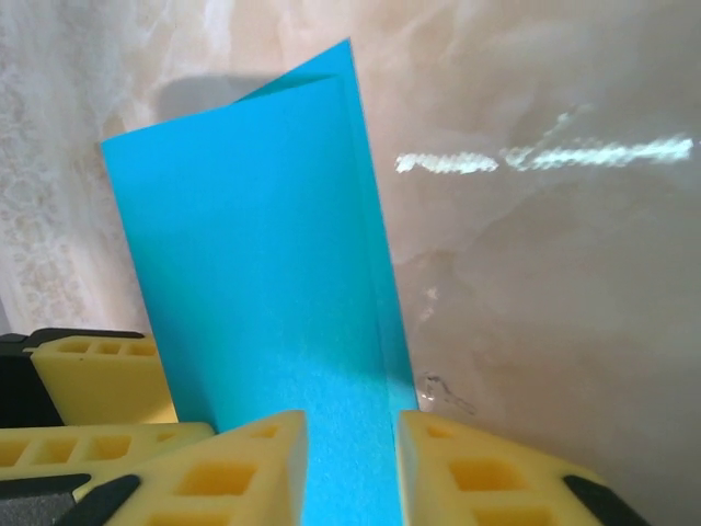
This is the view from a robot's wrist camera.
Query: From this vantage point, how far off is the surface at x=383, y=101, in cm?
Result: Approximately 8.3 centimetres
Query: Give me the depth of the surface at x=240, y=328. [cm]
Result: Approximately 12.0 centimetres
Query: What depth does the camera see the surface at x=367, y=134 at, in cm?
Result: Approximately 8.8 centimetres
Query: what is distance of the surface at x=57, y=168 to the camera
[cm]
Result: Approximately 23.5 centimetres
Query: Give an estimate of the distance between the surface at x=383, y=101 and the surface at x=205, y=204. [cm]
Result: Approximately 5.5 centimetres
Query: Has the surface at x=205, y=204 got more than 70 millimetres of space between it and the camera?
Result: Yes
